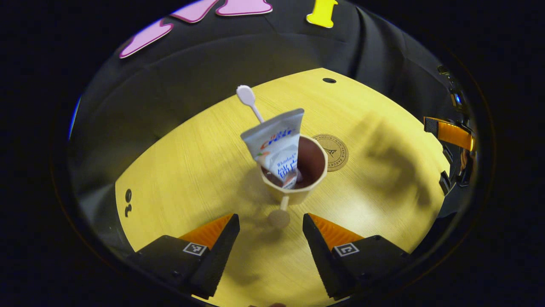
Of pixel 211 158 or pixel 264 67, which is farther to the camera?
pixel 264 67

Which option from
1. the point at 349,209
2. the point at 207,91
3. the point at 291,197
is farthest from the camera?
the point at 207,91

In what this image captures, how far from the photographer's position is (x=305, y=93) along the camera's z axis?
37.2 centimetres

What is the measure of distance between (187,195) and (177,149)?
15.2cm

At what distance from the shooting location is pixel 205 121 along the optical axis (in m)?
0.337

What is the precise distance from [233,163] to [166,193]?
0.186 meters

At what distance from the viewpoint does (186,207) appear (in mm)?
213

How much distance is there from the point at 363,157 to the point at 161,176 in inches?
18.61

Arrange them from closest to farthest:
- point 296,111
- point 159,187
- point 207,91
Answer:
point 296,111
point 159,187
point 207,91

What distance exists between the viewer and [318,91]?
378 millimetres

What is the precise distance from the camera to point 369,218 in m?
0.174

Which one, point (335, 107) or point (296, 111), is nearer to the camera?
point (296, 111)

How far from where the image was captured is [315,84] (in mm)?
404

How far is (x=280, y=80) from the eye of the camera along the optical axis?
423 millimetres

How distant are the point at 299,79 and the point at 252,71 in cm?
19.1

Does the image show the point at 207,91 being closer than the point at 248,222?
No

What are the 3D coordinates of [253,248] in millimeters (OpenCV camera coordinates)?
(-29, 167, 171)

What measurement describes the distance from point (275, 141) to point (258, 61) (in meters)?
0.366

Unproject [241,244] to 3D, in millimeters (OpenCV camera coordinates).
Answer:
(-50, 163, 175)

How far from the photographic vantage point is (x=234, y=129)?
0.309 m

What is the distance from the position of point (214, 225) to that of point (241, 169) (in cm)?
14.9

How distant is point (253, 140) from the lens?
8.6 cm

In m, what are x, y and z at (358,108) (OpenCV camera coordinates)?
(0.258, -0.161, 0.324)
